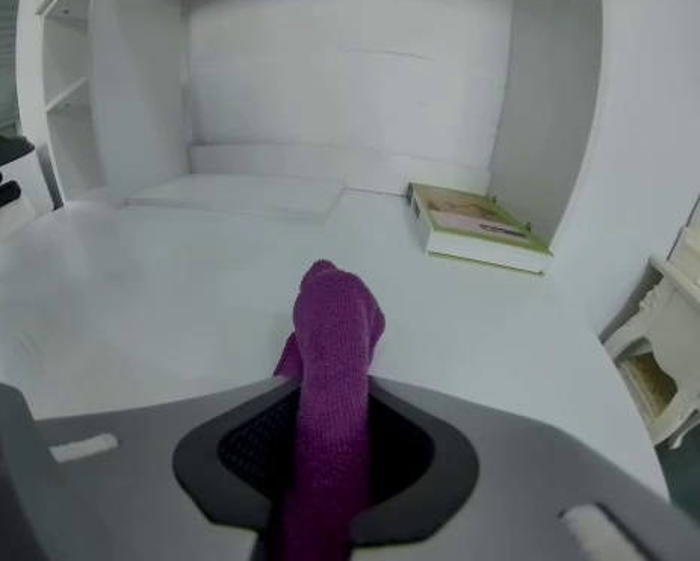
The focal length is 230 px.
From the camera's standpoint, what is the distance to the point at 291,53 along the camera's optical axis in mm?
320

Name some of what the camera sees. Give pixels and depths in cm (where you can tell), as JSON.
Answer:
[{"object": "counter", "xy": [112, 283]}, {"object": "purple cloth", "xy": [333, 337], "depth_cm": 8.8}]

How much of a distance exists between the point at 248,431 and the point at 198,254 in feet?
0.69

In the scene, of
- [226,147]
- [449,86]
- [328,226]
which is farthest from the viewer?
[226,147]

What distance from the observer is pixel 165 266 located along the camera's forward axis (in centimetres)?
19.1

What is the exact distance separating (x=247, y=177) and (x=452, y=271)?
43.0cm

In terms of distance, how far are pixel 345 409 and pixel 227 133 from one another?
0.59 m

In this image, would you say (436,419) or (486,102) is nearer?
(436,419)

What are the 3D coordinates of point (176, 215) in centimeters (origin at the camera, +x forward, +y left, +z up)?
(28.6, 26.4, 9.6)

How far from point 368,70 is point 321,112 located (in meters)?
0.12

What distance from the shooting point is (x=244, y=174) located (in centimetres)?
44.9

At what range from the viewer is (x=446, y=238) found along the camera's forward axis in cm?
24.1

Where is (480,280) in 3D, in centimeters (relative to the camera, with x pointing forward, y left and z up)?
(22.5, -13.6, -0.1)

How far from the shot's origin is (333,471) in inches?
2.60

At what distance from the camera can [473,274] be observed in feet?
0.76

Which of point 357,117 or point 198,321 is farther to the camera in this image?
point 357,117

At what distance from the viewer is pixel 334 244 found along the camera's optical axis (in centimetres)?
25.6

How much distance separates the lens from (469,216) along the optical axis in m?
0.29
